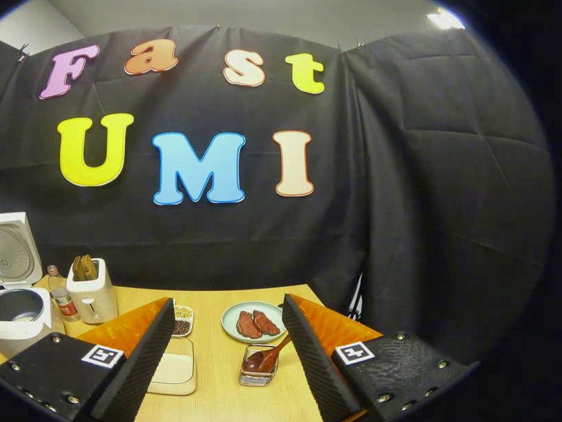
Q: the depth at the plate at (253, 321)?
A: 56.5 cm
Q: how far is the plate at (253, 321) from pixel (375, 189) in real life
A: 74.5 cm
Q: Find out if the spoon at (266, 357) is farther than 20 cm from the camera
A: yes
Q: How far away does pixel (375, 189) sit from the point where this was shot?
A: 89.8 cm
